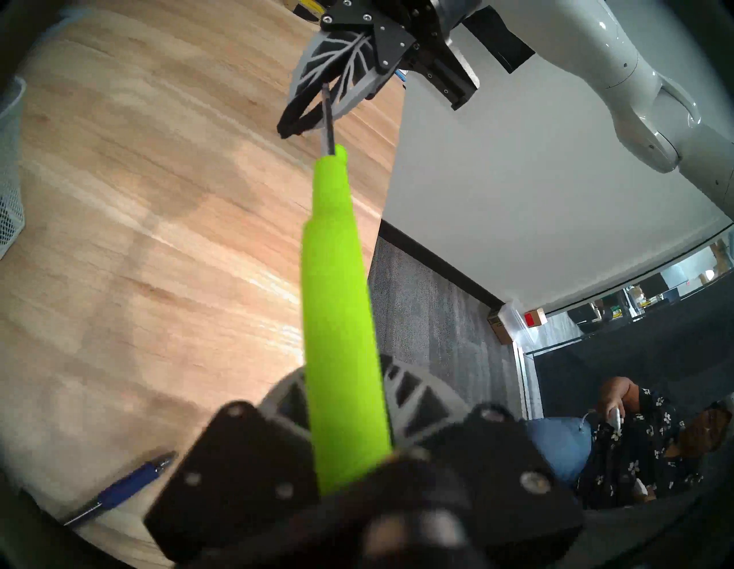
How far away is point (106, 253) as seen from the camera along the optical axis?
0.529 feet

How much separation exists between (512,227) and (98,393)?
1635 mm

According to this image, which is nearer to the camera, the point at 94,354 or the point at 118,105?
the point at 94,354

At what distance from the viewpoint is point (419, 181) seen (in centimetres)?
128.6

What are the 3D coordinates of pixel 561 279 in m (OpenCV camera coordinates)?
(1.272, -0.017, 1.701)

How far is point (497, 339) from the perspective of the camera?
6.381 feet

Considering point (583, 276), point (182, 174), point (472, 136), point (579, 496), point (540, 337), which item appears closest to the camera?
point (182, 174)

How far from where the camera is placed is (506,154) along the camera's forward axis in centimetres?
111.1

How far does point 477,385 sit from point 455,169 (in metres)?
1.196

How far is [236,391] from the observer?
7.13 inches

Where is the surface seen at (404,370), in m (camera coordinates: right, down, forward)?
(0.014, 0.032, 0.099)

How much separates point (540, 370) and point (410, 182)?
1758 millimetres

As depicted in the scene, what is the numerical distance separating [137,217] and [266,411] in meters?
0.196

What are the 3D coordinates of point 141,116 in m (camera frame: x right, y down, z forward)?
(-0.207, -0.153, 0.212)

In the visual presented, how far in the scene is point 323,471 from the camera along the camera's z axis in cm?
5.5

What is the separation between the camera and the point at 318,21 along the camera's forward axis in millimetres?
541

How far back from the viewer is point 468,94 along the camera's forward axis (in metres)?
0.169

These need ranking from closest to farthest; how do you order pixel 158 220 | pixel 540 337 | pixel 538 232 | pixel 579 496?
pixel 158 220 < pixel 579 496 < pixel 538 232 < pixel 540 337

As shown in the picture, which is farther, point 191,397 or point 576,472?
point 576,472

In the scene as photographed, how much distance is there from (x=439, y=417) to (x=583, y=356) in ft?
7.844

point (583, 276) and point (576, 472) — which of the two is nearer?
point (576, 472)

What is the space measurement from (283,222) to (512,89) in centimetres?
108.5

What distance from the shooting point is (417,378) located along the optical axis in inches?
3.65
